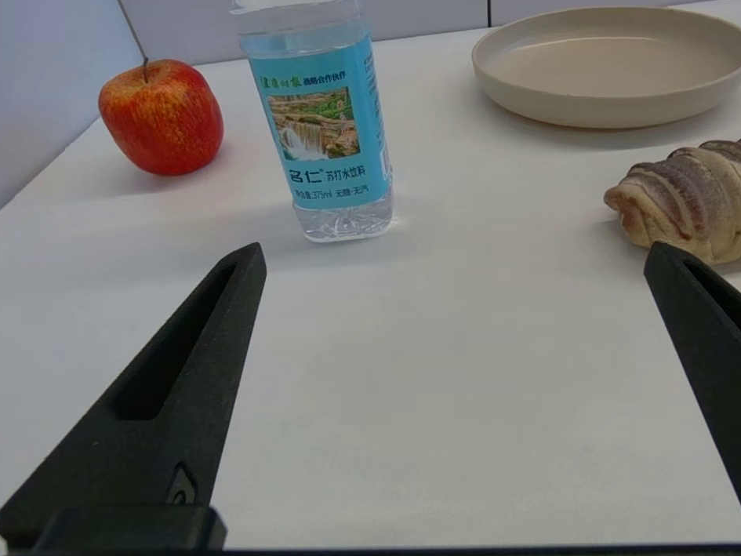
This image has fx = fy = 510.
The breadth of the red apple at pixel <160, 110> is about 7.5 centimeters.
